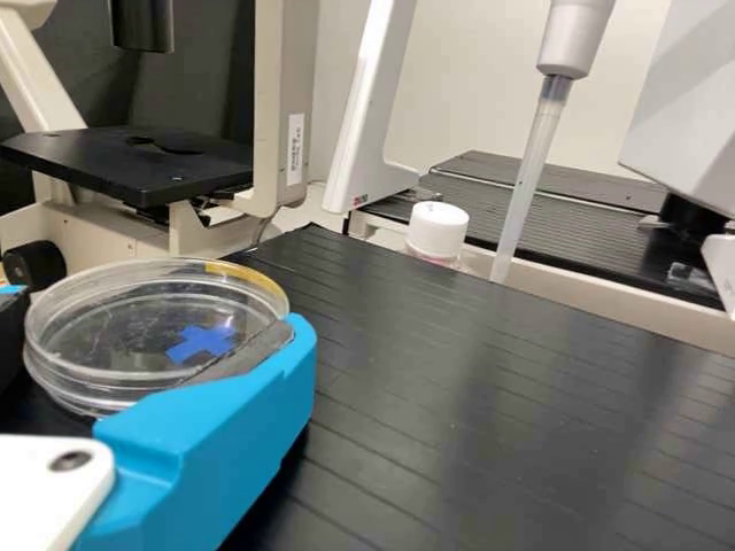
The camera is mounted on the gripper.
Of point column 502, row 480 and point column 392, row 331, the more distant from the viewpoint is point column 392, row 331.
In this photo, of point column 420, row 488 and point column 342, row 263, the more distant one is point column 342, row 263.
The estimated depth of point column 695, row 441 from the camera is 19.4 centimeters.
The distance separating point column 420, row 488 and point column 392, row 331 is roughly 9.5 centimeters.
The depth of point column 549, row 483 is 16.5 centimeters.
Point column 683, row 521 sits 15.6 centimeters from the camera.
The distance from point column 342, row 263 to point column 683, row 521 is 20.8 centimeters.
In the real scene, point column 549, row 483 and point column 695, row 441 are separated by 7.1 centimeters, point to point.
